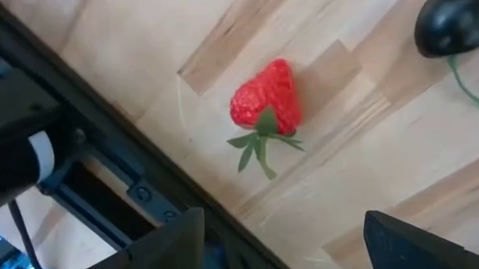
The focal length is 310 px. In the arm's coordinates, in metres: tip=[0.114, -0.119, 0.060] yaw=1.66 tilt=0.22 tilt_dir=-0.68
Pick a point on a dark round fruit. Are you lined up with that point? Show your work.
Dark round fruit: pixel (454, 19)
Going straight down, the gripper lands at: (295, 141)
Offset right in the picture: about 0.054 m
Offset up in the picture: about 0.061 m
Picture right, in the arm's axes = (cos(yaw), sin(yaw)) = (cos(1.66), sin(1.66)) = (-0.089, 0.996)
Picture up, in the arm's axes = (-sin(yaw), cos(yaw)) = (-0.996, -0.089)
Move = offset right * picture right + offset up * picture up = 0.054 * (-0.089, 0.996) + 0.061 * (-0.996, -0.089) = (-0.066, 0.048) m
New position = tip + move = (0.114, -0.119) + (-0.066, 0.048) = (0.048, -0.071) m
Length of the move = sqrt((-0.066)^2 + 0.048^2) = 0.082 m
Lined up (within 0.02 m)? 0.082 >= 0.02, so no
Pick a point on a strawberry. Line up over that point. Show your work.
Strawberry: pixel (265, 109)
Going straight down, the gripper lands at: (295, 141)
Offset right in the picture: about -0.014 m
Offset up in the picture: about 0.025 m
Picture right, in the arm's axes = (cos(yaw), sin(yaw)) = (cos(1.66), sin(1.66)) = (-0.089, 0.996)
Picture up, in the arm's axes = (-sin(yaw), cos(yaw)) = (-0.996, -0.089)
Move = offset right * picture right + offset up * picture up = -0.014 * (-0.089, 0.996) + 0.025 * (-0.996, -0.089) = (-0.024, -0.016) m
New position = tip + move = (0.114, -0.119) + (-0.024, -0.016) = (0.090, -0.135) m
Length of the move = sqrt((-0.024)^2 + (-0.016)^2) = 0.029 m
Lined up to begin with (within 0.02 m)? 0.029 >= 0.02, so no
